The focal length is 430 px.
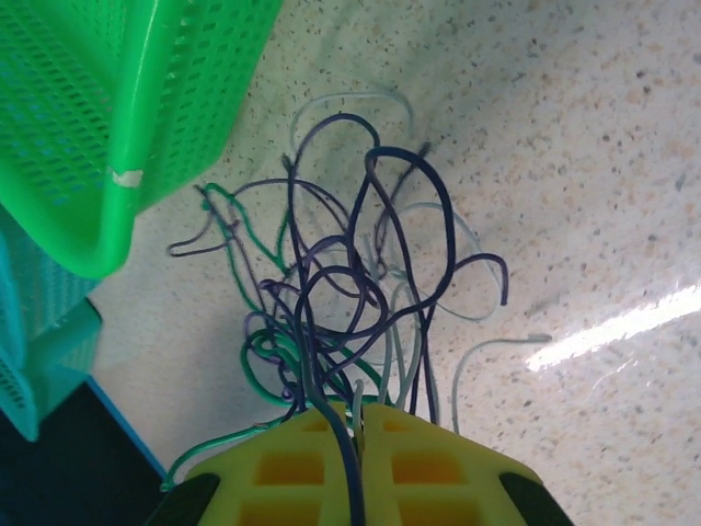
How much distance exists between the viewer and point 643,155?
14.4cm

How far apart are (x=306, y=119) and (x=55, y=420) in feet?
2.370

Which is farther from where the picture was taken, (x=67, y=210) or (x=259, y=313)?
(x=259, y=313)

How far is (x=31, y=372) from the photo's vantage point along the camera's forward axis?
426 millimetres

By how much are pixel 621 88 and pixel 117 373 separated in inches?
24.84

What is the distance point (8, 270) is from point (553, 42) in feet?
1.044

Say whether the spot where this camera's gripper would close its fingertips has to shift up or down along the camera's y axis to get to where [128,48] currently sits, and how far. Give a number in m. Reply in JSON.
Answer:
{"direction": "up", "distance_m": 0.097}

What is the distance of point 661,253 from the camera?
15.4cm

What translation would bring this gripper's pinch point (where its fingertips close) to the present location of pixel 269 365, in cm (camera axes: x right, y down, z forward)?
(-6.7, 4.4, 24.9)

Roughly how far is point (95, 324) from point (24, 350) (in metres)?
0.153

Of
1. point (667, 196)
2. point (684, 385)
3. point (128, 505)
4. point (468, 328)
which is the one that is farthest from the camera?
point (128, 505)

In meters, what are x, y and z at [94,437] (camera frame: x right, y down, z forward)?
(-0.423, 0.280, 0.698)

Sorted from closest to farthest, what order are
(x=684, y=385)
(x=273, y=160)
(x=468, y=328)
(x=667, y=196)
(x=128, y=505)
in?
1. (x=667, y=196)
2. (x=684, y=385)
3. (x=468, y=328)
4. (x=273, y=160)
5. (x=128, y=505)

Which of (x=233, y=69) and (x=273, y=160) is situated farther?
(x=273, y=160)

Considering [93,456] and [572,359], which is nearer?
[572,359]

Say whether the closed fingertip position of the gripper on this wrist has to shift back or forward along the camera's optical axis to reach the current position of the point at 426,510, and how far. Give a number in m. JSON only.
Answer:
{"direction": "back", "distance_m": 0.034}

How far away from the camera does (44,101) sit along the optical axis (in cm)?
25.8

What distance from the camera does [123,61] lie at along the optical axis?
0.409ft

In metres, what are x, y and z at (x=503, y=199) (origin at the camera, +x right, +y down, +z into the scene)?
(0.063, -0.028, 0.178)

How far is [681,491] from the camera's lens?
188 millimetres

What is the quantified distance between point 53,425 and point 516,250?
77.9 centimetres

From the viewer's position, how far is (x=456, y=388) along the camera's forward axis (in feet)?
0.782

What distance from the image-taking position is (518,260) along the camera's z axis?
0.186m

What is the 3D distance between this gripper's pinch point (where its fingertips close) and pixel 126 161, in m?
0.118

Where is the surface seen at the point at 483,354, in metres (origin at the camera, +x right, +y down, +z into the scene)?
(0.067, 0.044, 0.218)

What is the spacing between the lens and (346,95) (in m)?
0.198

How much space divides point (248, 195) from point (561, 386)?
0.203 metres
